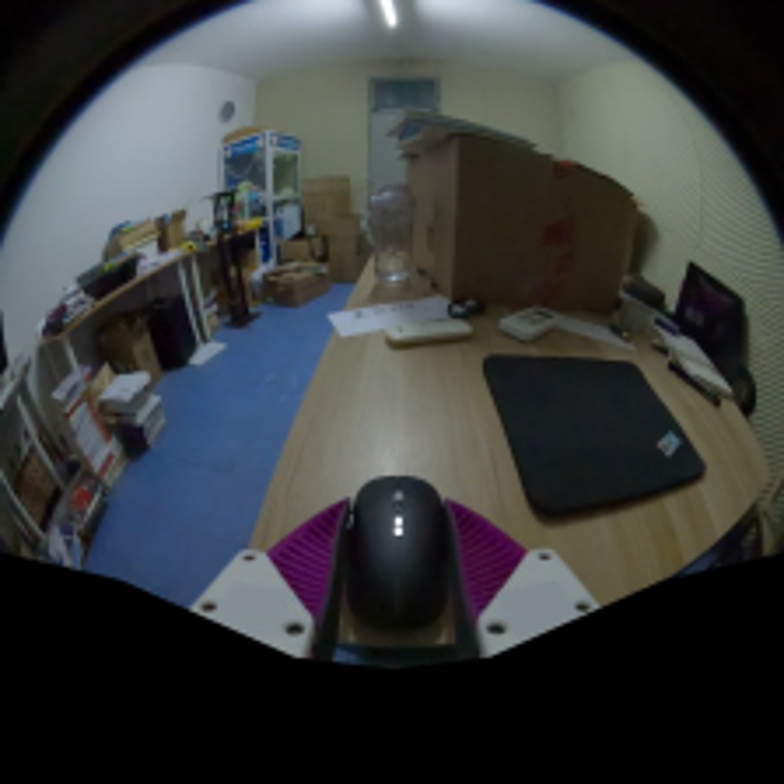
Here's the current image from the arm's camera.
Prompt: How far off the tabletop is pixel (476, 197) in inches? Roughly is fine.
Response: 8 inches

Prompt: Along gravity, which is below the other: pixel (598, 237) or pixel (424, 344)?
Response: pixel (424, 344)

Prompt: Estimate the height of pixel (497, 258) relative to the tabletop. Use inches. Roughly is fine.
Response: 3 inches

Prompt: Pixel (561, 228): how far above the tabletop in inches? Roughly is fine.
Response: 7 inches

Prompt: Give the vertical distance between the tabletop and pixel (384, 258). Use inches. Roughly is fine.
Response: 2 inches

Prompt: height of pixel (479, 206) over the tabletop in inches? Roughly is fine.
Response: 7 inches

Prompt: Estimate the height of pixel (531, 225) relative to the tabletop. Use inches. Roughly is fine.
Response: 6 inches

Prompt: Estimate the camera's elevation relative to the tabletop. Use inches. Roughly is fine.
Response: 7 inches

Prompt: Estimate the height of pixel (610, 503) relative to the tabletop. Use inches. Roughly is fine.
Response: 0 inches

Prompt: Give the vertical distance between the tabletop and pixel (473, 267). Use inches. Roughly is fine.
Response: 3 inches

